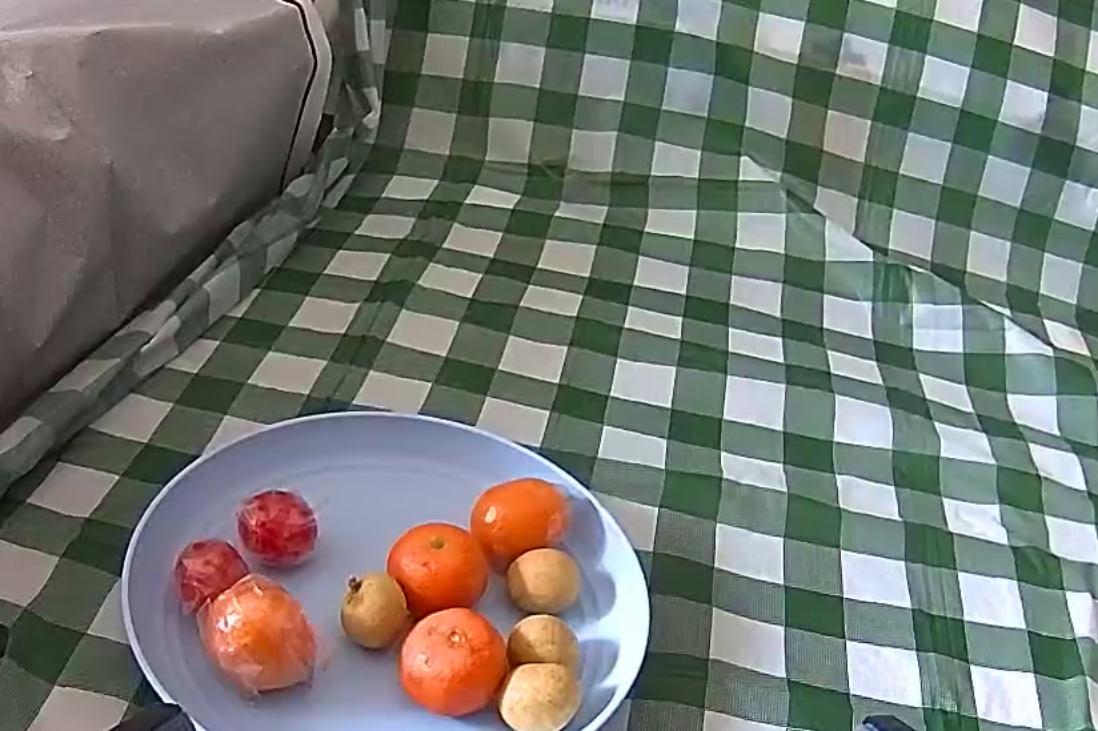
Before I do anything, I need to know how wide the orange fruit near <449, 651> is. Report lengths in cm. 3.6 centimetres
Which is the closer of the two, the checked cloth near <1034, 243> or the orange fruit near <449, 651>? the orange fruit
